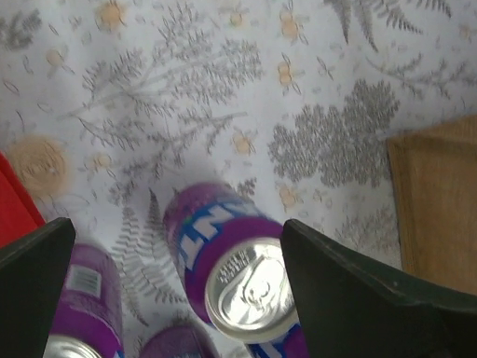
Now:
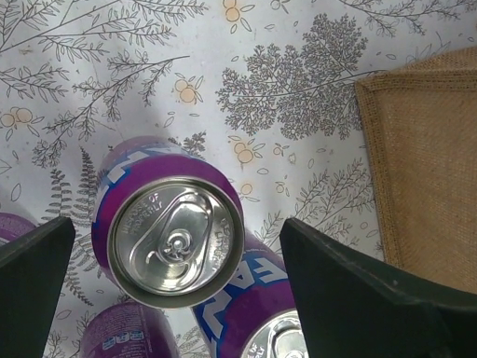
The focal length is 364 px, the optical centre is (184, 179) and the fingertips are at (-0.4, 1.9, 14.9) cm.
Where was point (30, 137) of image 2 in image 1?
[107, 179]
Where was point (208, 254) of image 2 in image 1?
[281, 300]
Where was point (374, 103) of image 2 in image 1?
[403, 158]
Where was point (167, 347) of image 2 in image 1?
out of view
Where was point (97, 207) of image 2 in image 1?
[180, 251]
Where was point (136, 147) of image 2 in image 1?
[211, 200]
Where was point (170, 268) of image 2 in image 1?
[250, 311]
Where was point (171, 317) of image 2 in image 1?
[216, 338]
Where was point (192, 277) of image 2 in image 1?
[267, 318]
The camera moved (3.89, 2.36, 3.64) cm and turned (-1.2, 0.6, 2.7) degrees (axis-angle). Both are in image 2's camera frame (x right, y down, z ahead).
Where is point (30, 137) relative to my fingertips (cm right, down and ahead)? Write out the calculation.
Same point in image 1: (107, 179)
Lens distortion: small
Without the rotation = (107, 179) rotated by (1.2, -0.6, -2.7) degrees = (103, 175)
Parallax in x = 103 - 30 = 73 px
Pixels from centre = 103 - 184 = -81 px
Depth = (focal length × move right - pixels from centre × move ahead) / parallax = (364 × 3.89 - (-81) × 3.64) / 73 = (1415.96 - (-294.84)) / 73 = 1710.8 / 73 = 23.4 cm
Right of the camera = (x - centre x) × depth / focal length = (30 - 184) × 23.4 / 364 = -9.9 cm
Down from the camera = (y - centre y) × depth / focal length = (137 - 179) × 23.4 / 364 = -2.7 cm
Offset = (right, down, depth) - fingertips = (-9.9, -2.7, 23.4) - (-0.4, 1.9, 14.9) = (-9.5, -4.6, 8.5) cm
Between the fingers? no
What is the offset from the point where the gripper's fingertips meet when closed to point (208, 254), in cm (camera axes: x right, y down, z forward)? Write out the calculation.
Same point in image 1: (281, 300)
Lens distortion: small
Without the rotation = (281, 300) rotated by (1.2, -0.6, -2.7) degrees = (282, 287)
Parallax in x = 282 - 208 = 74 px
Pixels from centre = 282 - 184 = 98 px
Depth = (focal length × move right - pixels from centre × move ahead) / parallax = (364 × 3.89 - 98 × 3.64) / 74 = (1415.96 - 356.72) / 74 = 1059.24 / 74 = 14.3 cm
Right of the camera = (x - centre x) × depth / focal length = (208 - 184) × 14.3 / 364 = 0.9 cm
Down from the camera = (y - centre y) × depth / focal length = (254 - 179) × 14.3 / 364 = 2.9 cm
Offset = (right, down, depth) - fingertips = (0.9, 2.9, 14.3) - (-0.4, 1.9, 14.9) = (1.3, 1.0, -0.6) cm
Between the fingers? yes
